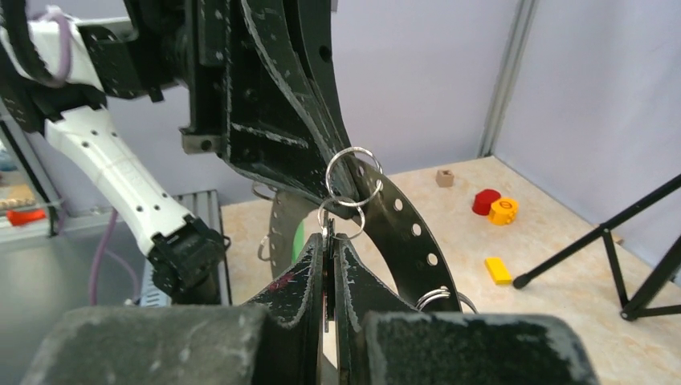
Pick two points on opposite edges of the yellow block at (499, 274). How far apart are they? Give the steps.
True span ~ 5.1 cm
Edge pixels: (489, 257), (505, 284)
Apparent span = sqrt((505 - 489)**2 + (284 - 257)**2) = 31 px
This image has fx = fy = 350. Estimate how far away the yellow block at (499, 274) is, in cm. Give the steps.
Distance = focal length * true span / apparent span = 350 * 5.1 / 31 = 57.6 cm
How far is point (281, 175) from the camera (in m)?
0.172
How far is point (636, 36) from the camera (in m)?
0.597
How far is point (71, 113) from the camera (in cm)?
40.4
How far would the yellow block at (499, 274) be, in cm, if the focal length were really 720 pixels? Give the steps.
Distance = focal length * true span / apparent span = 720 * 5.1 / 31 = 118.5 cm
